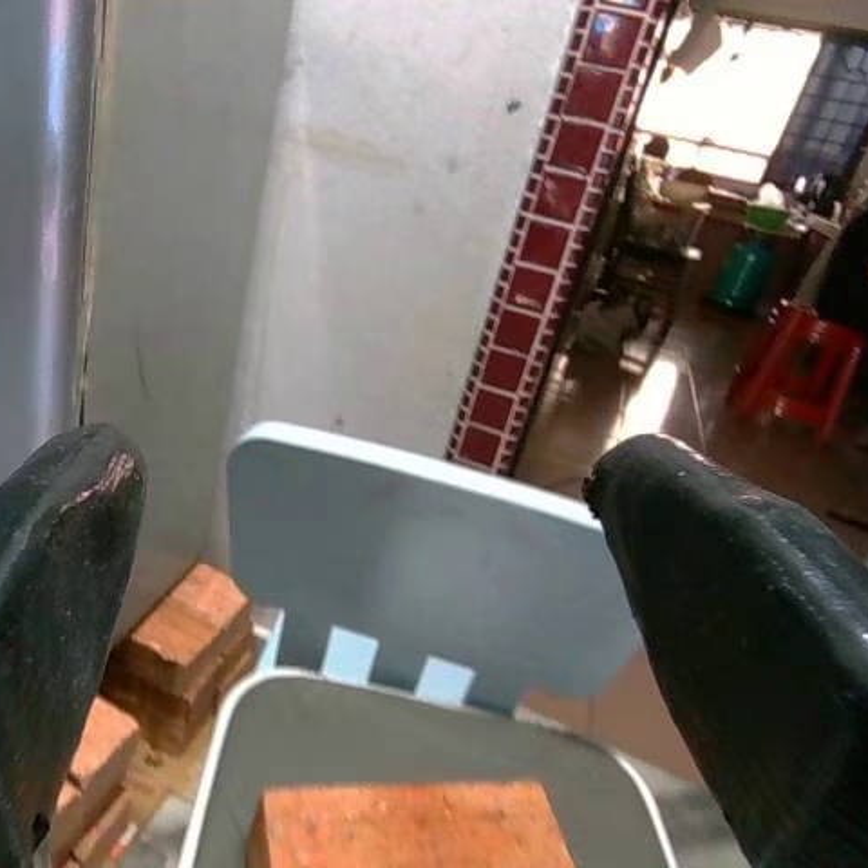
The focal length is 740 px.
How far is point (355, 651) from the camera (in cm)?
66.1
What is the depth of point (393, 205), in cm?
85.9
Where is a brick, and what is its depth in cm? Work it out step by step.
Position in the image: (400, 829)
Edge pixels: (257, 824), (557, 824)
Span in the image = 557 − 257 = 300 px
Physical span ≈ 20.7 cm
Depth = focal length × physical span / span in the image = 740 × 20.7 / 300 = 51.1 cm
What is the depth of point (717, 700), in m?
0.076
